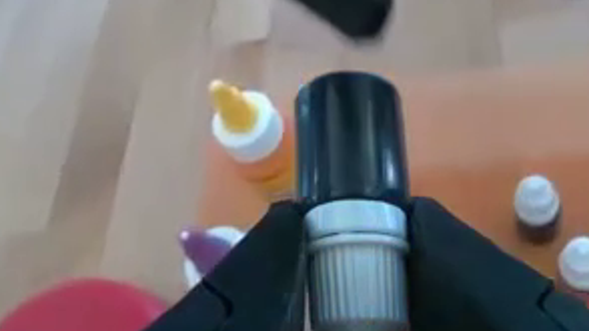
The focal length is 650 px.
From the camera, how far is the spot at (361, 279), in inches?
3.7 in
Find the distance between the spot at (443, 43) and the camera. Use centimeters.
37.2 cm
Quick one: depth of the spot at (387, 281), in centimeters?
9.4 cm
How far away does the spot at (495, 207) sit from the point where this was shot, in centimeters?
31.8 cm
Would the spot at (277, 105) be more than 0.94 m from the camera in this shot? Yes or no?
no
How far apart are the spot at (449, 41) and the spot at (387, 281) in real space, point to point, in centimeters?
30.1 cm
